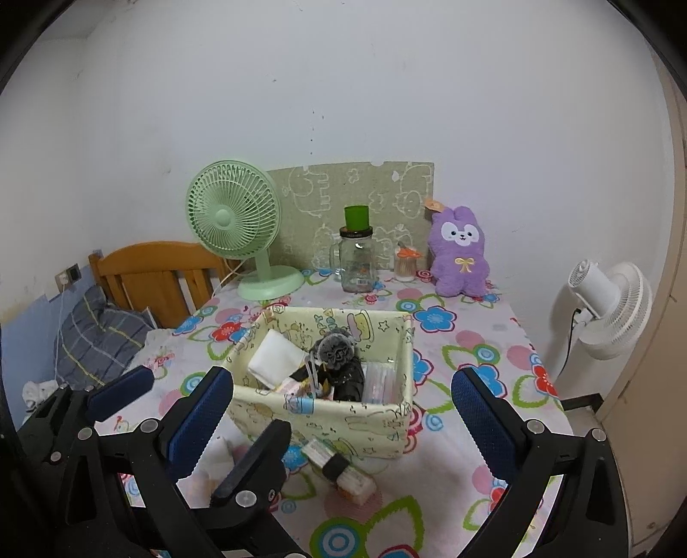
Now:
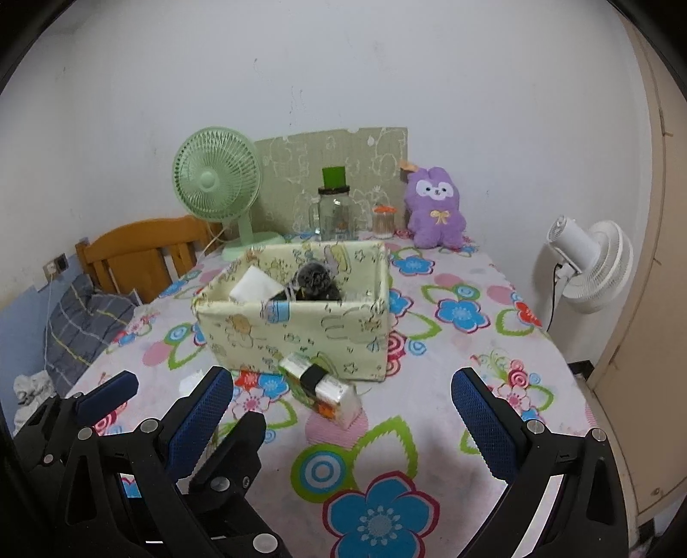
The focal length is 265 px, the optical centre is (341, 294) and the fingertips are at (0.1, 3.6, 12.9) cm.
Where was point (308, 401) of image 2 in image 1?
[328, 481]
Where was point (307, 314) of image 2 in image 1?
[332, 412]
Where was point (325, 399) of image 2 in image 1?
[345, 489]
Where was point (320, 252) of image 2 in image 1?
[343, 319]
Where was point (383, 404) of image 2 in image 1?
[398, 482]
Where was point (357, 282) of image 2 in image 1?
[380, 351]
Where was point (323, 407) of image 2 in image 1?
[343, 491]
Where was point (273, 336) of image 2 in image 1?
[296, 422]
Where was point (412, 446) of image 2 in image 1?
[420, 523]
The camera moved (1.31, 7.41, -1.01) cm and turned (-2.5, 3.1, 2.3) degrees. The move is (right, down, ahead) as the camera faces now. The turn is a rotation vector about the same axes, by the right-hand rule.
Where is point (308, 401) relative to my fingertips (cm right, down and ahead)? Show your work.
Same point in image 1: (328, 481)
Lens distortion: too large to triangulate
Depth ≈ 22.7 cm
Right of the camera ≈ -3.0 cm
Down from the camera ≈ 9.9 cm
From the fingertips = (right, down, depth) − fingertips = (-3.0, 9.9, 22.7) − (0.1, 3.6, 12.9) = (-3.1, 6.3, 9.8) cm
Between the fingers? no
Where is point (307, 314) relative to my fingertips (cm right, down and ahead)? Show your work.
Same point in image 1: (332, 412)
Lens distortion: too large to triangulate
Depth ≈ 22.1 cm
Right of the camera = (x − centre x) × depth ÷ focal length = (307 − 341) × 22.1 ÷ 265 = -2.8 cm
Down from the camera = (y − centre y) × depth ÷ focal length = (314 − 294) × 22.1 ÷ 265 = 1.7 cm
From the fingertips = (right, down, depth) − fingertips = (-2.8, 1.7, 22.1) − (0.1, 3.6, 12.9) = (-2.9, -1.9, 9.2) cm
Between the fingers? no
